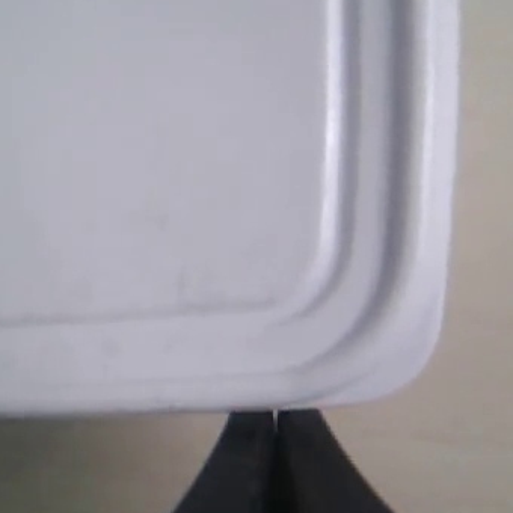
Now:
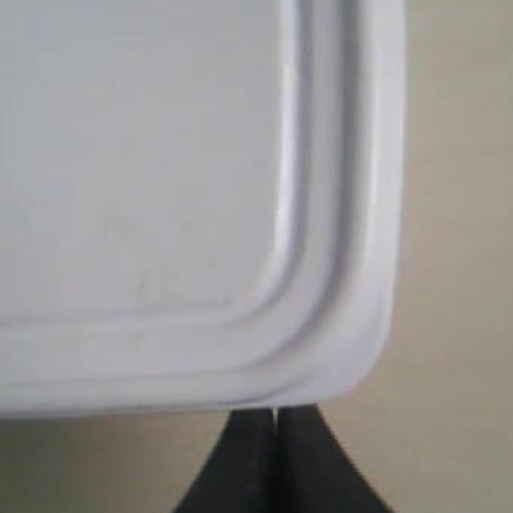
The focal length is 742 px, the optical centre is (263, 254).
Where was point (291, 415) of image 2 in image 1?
on the gripper
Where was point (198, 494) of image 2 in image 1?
on the gripper
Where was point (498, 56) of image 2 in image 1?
out of view
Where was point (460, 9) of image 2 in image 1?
out of view
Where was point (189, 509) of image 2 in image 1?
on the gripper
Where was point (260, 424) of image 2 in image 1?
on the gripper
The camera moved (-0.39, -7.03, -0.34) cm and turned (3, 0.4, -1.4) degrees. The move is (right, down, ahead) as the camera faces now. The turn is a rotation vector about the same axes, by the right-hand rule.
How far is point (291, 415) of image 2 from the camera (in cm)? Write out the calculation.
In image 1: it moves with the camera, so can't triangulate
Depth ≈ 11.1 cm
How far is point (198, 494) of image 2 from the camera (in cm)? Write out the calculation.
In image 1: it moves with the camera, so can't triangulate
Depth ≈ 8.9 cm
